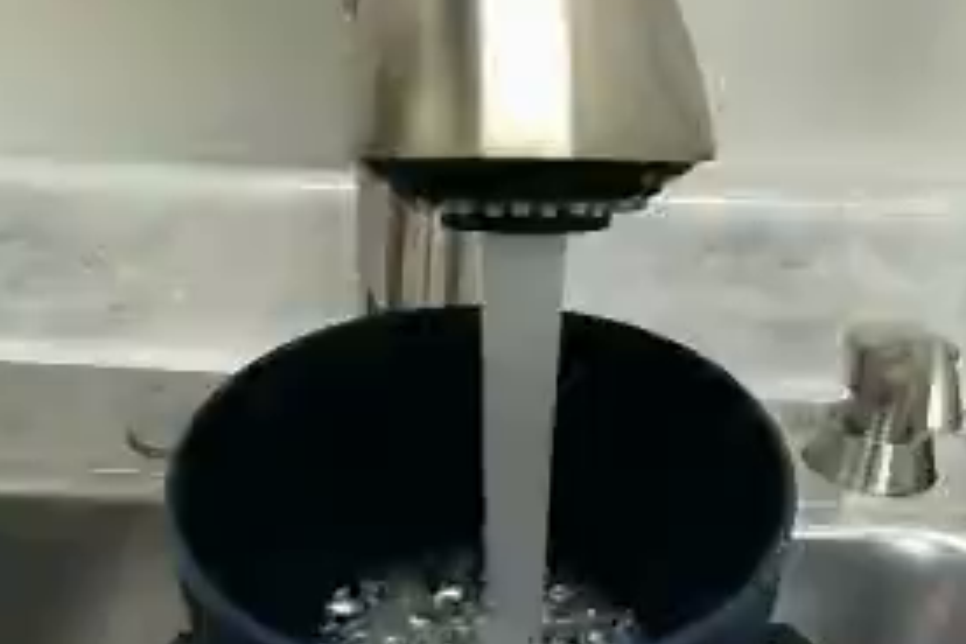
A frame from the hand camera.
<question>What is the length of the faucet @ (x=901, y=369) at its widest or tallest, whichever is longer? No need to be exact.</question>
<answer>7 cm</answer>
